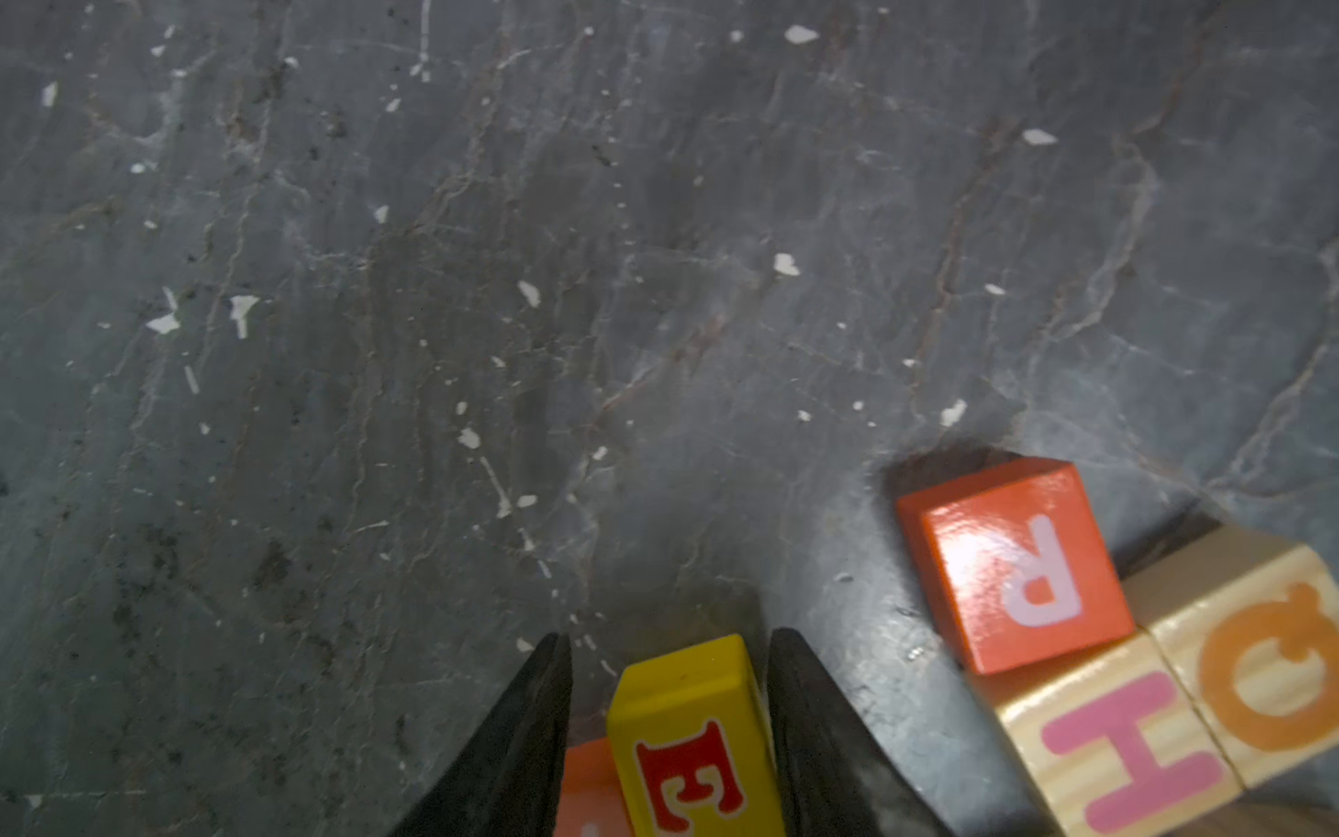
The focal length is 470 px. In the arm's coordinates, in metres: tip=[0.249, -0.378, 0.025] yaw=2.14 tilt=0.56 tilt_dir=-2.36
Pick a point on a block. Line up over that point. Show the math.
Block: at (718, 800)
Where the gripper would land: (674, 642)
Gap right in the image ≈ 0.011 m
Gap up in the image ≈ -0.015 m
Image right, in the arm's axes = (cos(yaw), sin(yaw)) = (cos(2.14), sin(2.14)) = (-0.539, 0.842)
Image up, in the arm's axes = (-sin(yaw), cos(yaw)) = (-0.842, -0.539)
Move = gap right × image right + gap up × image up = 0.011 × (-0.539, 0.842) + (-0.015) × (-0.842, -0.539) = (0.007, 0.017) m
Target = tip + move = (0.249, -0.378) + (0.007, 0.017) = (0.256, -0.361) m
Distance to move = √(0.007² + 0.017²) = 0.018 m
Lined up before moving (within 0.02 m)? 0.018 < 0.02, so yes
